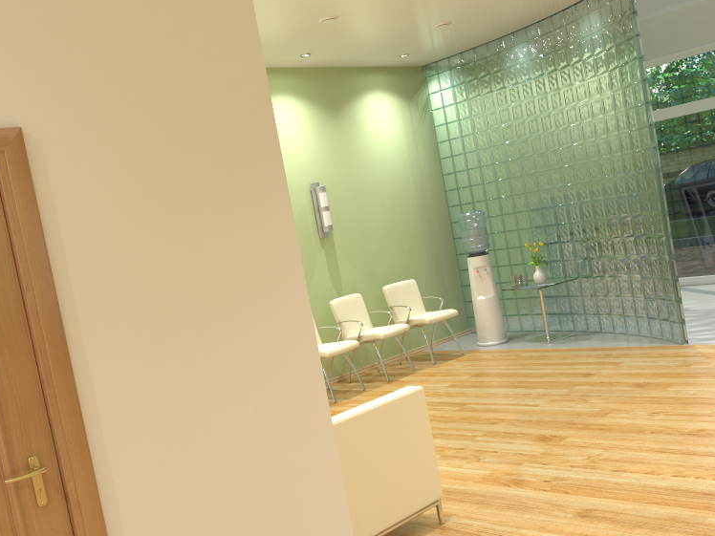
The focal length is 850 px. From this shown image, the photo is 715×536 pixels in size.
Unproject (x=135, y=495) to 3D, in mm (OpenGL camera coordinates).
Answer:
(-727, -744, -2728)

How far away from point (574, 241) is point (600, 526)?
5468mm

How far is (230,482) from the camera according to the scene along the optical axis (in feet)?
9.84

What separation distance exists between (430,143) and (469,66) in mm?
1036

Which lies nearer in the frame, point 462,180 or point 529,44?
point 529,44

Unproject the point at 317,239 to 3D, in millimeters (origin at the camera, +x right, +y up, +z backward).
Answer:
(-423, 303, -8993)

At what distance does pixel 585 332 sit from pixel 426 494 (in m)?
5.40

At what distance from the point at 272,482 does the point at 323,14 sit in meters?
4.81

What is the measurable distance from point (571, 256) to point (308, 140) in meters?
3.10

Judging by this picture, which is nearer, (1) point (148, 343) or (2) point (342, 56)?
(1) point (148, 343)

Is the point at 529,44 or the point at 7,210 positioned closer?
the point at 7,210

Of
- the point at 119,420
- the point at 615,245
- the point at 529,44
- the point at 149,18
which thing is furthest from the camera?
the point at 529,44

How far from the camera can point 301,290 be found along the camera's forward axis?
131 inches

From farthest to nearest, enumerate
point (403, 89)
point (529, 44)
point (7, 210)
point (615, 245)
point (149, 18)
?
1. point (403, 89)
2. point (529, 44)
3. point (615, 245)
4. point (149, 18)
5. point (7, 210)

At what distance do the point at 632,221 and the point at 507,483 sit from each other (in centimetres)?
420

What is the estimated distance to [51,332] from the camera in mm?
2558

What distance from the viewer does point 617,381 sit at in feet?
22.5

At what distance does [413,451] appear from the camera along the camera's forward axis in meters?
4.32

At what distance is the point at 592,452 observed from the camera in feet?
17.1

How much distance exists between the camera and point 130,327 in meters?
2.77

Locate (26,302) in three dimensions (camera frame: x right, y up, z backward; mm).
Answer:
(-1001, -104, -2526)

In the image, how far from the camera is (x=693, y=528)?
12.7ft

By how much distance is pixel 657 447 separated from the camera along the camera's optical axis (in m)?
5.08
